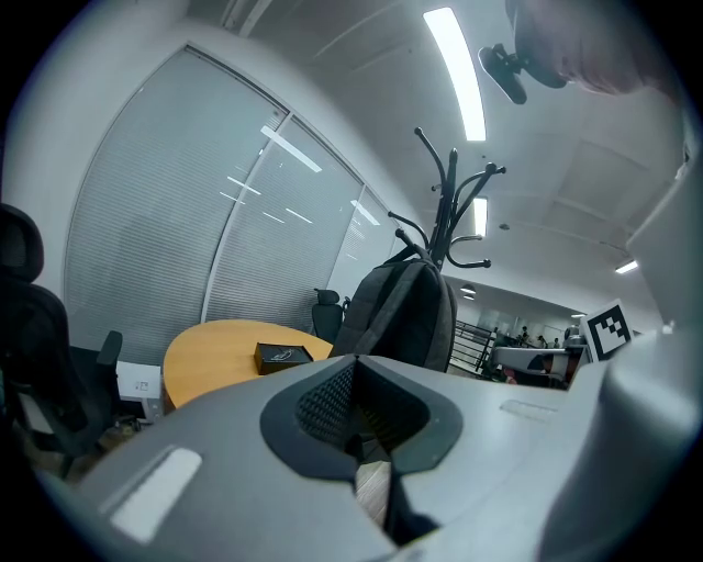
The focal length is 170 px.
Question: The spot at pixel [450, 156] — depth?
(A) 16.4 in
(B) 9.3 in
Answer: (A) 16.4 in

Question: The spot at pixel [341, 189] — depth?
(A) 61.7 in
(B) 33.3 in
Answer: (A) 61.7 in

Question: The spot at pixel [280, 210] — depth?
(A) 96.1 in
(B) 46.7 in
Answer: (B) 46.7 in

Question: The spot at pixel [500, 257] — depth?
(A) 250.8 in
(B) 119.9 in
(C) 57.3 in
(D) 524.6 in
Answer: (B) 119.9 in

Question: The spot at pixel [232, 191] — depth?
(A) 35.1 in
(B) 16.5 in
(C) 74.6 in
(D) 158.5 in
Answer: (A) 35.1 in

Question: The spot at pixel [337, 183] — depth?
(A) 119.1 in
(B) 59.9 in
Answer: (B) 59.9 in

